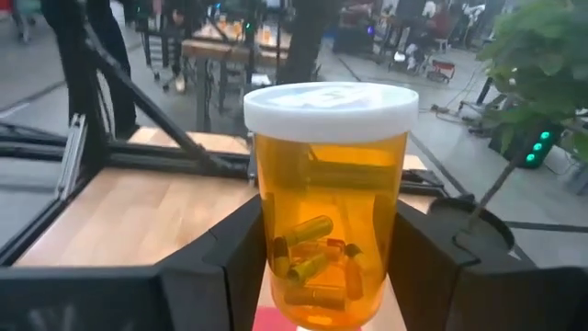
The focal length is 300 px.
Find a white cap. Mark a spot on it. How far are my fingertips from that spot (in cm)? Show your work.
Where the fingertips would meet: pixel (321, 214), depth ≈ 10.9 cm
White cap: pixel (325, 111), depth ≈ 6.8 cm
Ahead = object depth − fingertip depth = 6.8 − 10.9 = -4.1 cm
Right of the fingertips ≈ -0.3 cm
Down from the fingertips ≈ -3.1 cm
Distance = √(ahead² + right² + down²) = √((-4.1)² + (-0.3)² + (-3.1)²) = 5.1 cm
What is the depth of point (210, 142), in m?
0.732
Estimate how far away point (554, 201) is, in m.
2.507
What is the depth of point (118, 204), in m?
0.509
